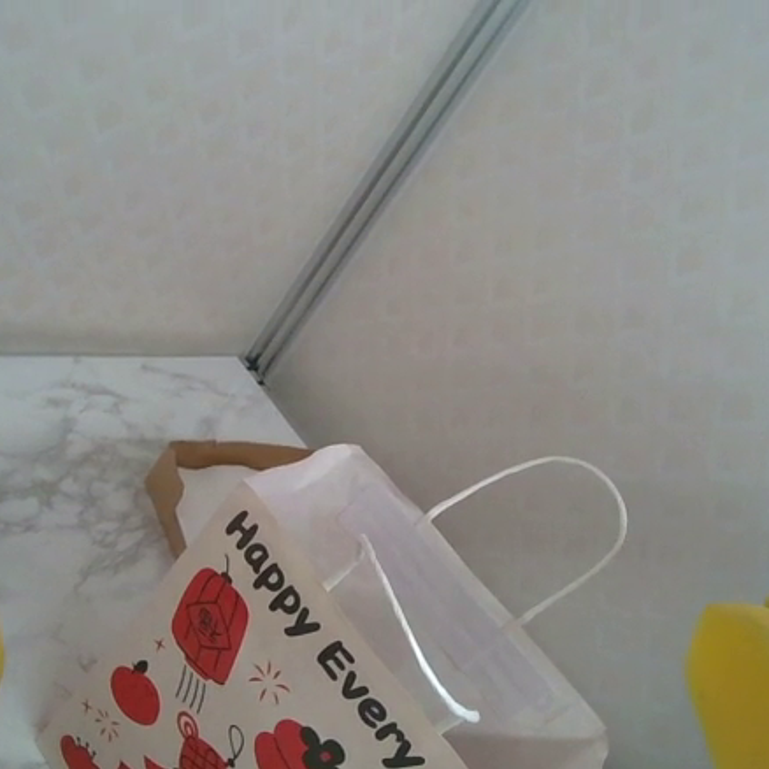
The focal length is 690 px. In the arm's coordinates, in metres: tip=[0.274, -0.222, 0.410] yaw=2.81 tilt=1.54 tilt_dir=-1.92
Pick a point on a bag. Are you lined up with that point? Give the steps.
Bag: pixel (318, 680)
Spot straight below the gripper: below the picture
Gap right in the picture ≈ 0.093 m
Gap up in the picture ≈ 0.137 m
Picture right, in the arm's axes = (cos(yaw), sin(yaw)) = (cos(2.81), sin(2.81)) = (-0.946, 0.326)
Picture up, in the arm's axes = (-sin(yaw), cos(yaw)) = (-0.326, -0.946)
Move = gap right × picture right + gap up × picture up = 0.093 × (-0.946, 0.326) + 0.137 × (-0.326, -0.946) = (-0.133, -0.099) m
Target = tip + move = (0.274, -0.222) + (-0.133, -0.099) = (0.141, -0.321) m
Distance to move = √((-0.133)² + (-0.099)²) = 0.166 m
Lined up (within 0.02 m)? 0.166 ≥ 0.02, so no
